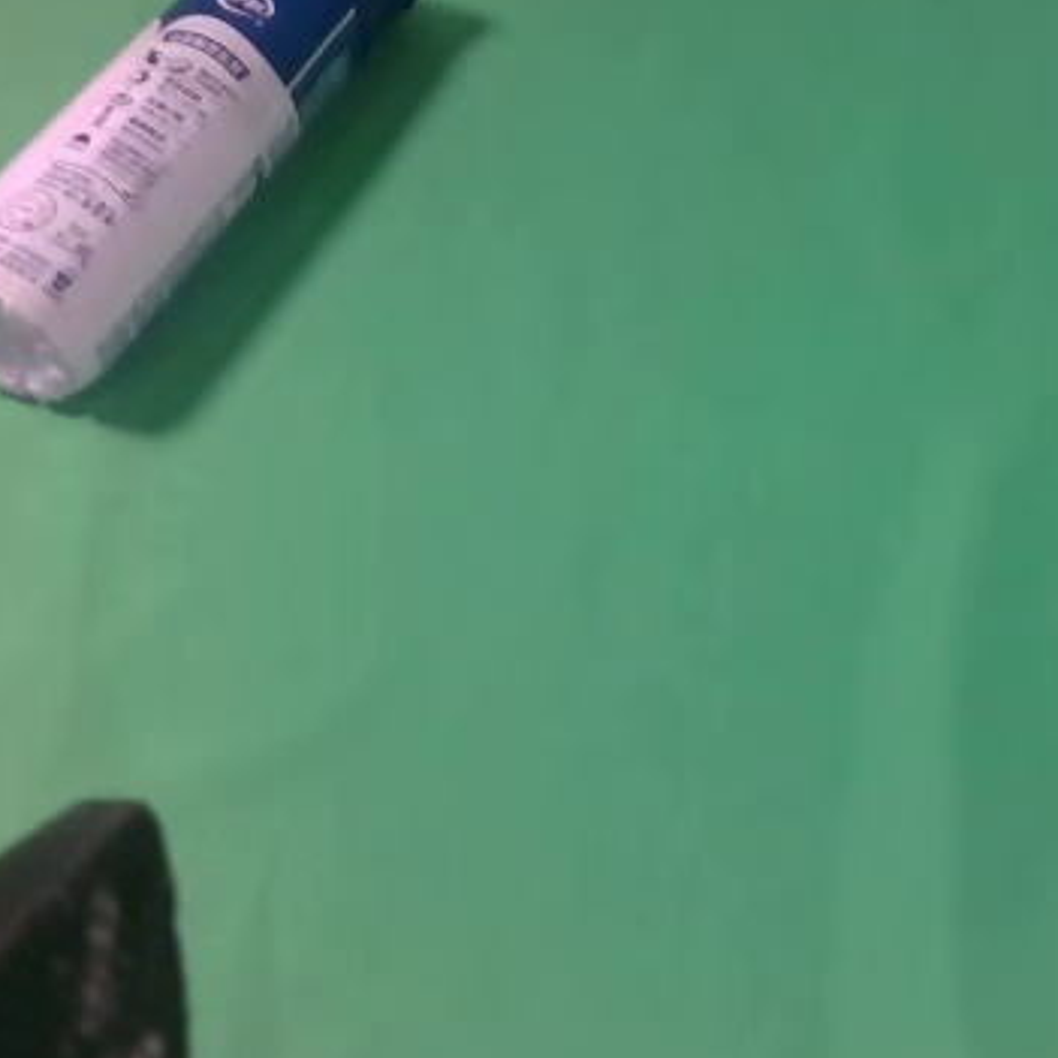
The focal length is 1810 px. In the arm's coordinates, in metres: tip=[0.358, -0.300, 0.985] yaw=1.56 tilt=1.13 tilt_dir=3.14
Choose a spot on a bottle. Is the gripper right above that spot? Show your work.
Bottle: pixel (158, 128)
Going straight down, the gripper lands: below the image
Error right in the image: about -0.168 m
Error up in the image: about 0.307 m
Image right, in the arm's axes = (cos(yaw), sin(yaw)) = (cos(1.56), sin(1.56)) = (0.011, 1.000)
Image up, in the arm's axes = (-sin(yaw), cos(yaw)) = (-1.000, 0.011)
Move = error right * image right + error up * image up = -0.168 * (0.011, 1.000) + 0.307 * (-1.000, 0.011) = (-0.309, -0.165) m
New position = tip + move = (0.358, -0.300) + (-0.309, -0.165) = (0.049, -0.465) m
Distance to move = sqrt((-0.309)^2 + (-0.165)^2) = 0.350 m
Lined up (within 0.02 m)? 0.350 >= 0.02, so no
